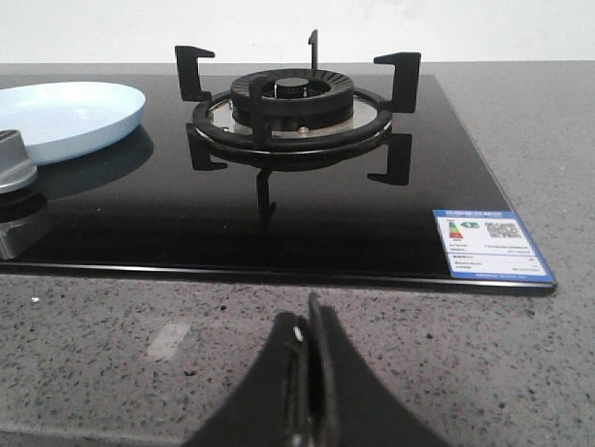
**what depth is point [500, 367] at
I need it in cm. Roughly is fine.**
19

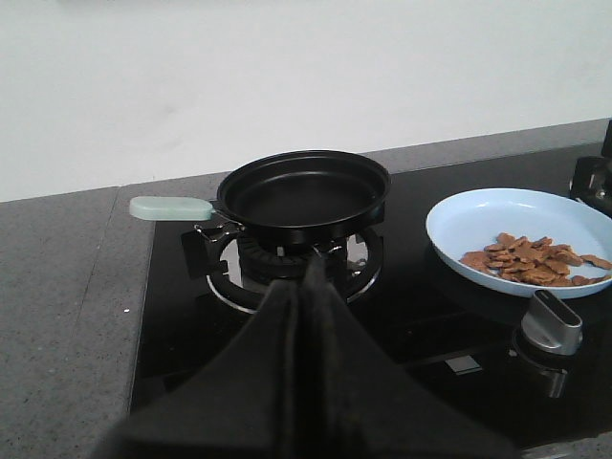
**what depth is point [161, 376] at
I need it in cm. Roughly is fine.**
36

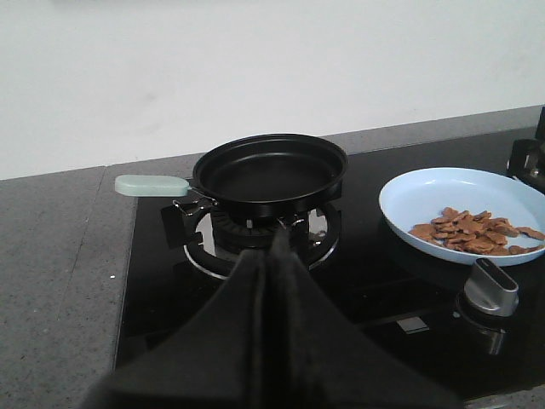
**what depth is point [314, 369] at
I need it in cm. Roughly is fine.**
6

